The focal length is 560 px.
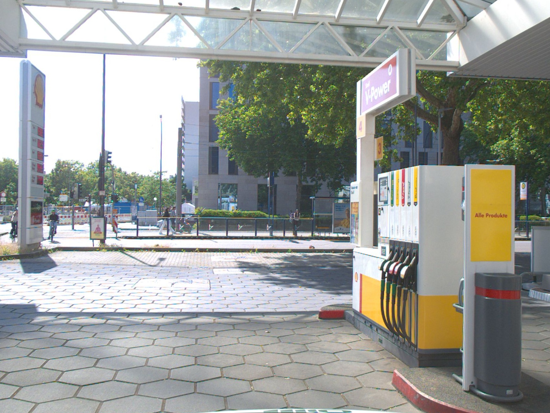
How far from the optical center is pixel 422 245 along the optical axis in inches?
211

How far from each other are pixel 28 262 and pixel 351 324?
11.2 m

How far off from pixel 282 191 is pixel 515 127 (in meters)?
43.5

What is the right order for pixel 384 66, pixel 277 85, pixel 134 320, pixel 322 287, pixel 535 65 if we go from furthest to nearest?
pixel 277 85 > pixel 535 65 > pixel 322 287 > pixel 134 320 > pixel 384 66

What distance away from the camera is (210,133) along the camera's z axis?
7063 cm

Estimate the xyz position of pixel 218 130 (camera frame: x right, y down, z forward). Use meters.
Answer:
(-7.18, -9.26, 70.71)

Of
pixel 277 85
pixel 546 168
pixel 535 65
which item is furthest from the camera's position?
pixel 546 168

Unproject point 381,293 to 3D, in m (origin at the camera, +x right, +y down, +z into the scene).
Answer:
(1.25, 0.98, 6.55)

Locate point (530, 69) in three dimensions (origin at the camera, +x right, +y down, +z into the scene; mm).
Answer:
(6408, -3266, 13874)

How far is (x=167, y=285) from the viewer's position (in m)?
11.5

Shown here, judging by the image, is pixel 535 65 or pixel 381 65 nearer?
pixel 381 65

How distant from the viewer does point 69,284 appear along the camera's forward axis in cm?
1130

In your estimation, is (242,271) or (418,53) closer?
(418,53)

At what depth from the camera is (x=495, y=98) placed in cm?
3009

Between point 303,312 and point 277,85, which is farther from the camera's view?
point 277,85

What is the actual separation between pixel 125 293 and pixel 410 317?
6374 millimetres

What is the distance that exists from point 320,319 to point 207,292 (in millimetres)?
3250

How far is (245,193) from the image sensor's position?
2791 inches

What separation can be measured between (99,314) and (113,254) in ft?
35.8

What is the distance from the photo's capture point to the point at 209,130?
70.5m

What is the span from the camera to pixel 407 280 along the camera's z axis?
551 cm

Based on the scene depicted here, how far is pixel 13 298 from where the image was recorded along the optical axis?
954 cm

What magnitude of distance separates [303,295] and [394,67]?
5142 mm
